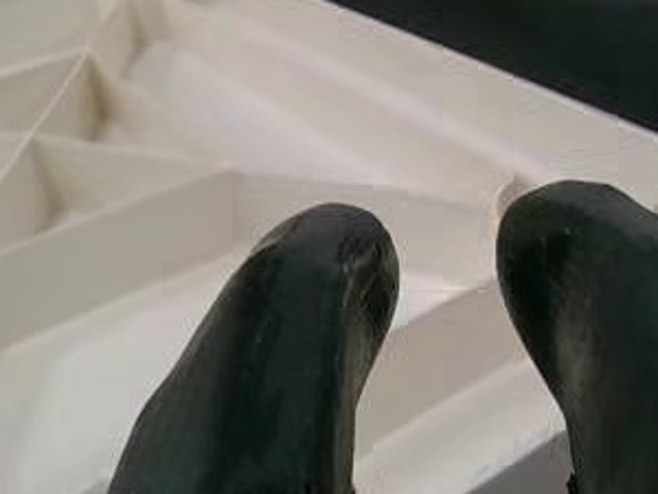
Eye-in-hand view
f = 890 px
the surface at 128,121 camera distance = 39 centimeters.
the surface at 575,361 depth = 8 centimeters.
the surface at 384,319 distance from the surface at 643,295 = 3 centimeters.
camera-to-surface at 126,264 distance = 27 centimeters.
